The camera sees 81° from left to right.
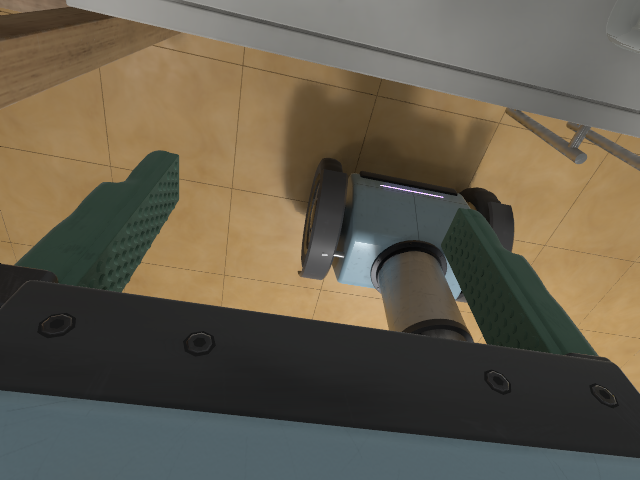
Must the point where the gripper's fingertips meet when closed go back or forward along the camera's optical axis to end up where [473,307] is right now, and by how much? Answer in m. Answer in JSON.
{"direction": "back", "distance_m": 0.021}

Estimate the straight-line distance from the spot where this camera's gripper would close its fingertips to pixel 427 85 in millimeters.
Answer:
191

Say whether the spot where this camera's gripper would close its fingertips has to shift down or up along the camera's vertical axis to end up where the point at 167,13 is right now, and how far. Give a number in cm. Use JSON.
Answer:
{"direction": "up", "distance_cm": 14.2}

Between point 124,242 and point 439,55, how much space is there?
0.26 meters

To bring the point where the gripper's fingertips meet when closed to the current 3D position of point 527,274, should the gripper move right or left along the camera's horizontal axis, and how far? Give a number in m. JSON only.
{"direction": "right", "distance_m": 0.066}

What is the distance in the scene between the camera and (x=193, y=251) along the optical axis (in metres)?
1.40

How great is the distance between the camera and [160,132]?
1.14 meters

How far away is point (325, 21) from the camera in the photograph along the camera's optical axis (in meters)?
0.26

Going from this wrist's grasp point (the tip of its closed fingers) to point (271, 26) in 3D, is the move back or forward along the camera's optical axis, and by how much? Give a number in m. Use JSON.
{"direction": "forward", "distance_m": 0.113}

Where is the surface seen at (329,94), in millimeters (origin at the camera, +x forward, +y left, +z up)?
(1078, -27, 418)

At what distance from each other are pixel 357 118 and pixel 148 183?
1.07 metres

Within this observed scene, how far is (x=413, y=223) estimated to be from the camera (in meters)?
0.97

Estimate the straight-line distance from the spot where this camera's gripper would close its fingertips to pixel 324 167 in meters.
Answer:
0.87

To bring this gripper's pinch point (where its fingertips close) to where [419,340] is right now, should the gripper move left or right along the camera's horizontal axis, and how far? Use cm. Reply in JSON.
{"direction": "right", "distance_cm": 1.8}

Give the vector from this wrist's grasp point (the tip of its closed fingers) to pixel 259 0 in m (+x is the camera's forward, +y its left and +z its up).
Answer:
(0.102, 0.041, 0.148)

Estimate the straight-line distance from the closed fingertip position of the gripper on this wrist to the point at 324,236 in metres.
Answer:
0.78

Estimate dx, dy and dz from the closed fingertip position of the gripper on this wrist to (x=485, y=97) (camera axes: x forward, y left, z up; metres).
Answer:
(0.142, -0.130, 0.097)

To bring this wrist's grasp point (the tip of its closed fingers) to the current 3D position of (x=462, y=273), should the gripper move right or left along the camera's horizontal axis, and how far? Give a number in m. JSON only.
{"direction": "right", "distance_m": 0.053}

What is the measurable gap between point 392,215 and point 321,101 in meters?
0.40

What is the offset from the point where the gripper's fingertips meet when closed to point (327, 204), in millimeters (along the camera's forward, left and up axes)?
(774, -18, 73)
